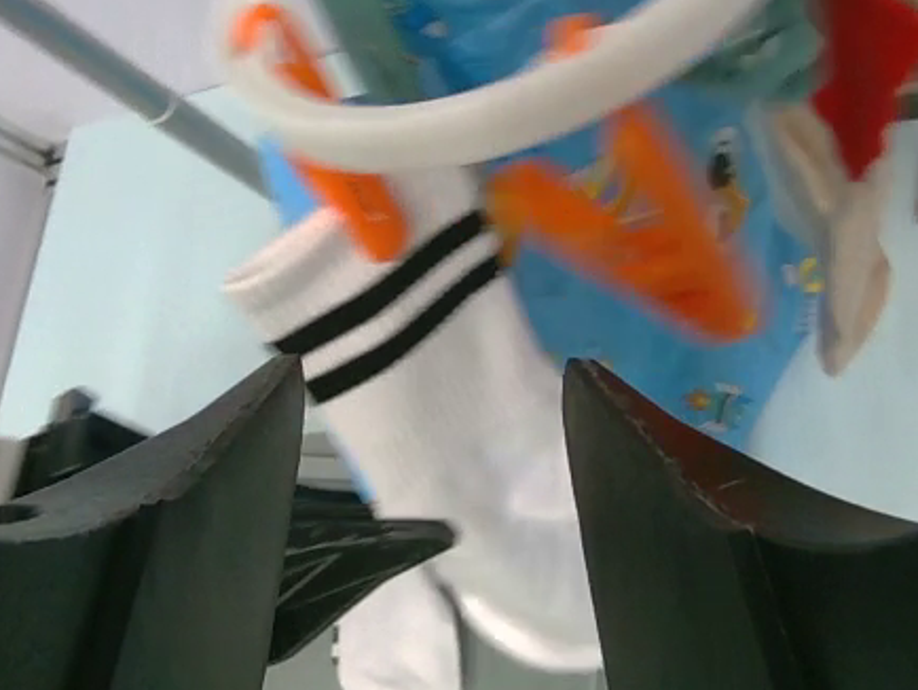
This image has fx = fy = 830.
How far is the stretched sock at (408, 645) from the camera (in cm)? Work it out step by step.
True span ≈ 8.3 cm
Edges: (336, 664), (457, 633)
Span in pixels = √((457 - 336)² + (664 - 633)²) = 125 px
Depth = focal length × true span / span in pixels = 830 × 8.3 / 125 = 55.1 cm
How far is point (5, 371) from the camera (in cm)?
88.7
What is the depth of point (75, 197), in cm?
90.3
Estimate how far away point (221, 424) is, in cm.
10.7
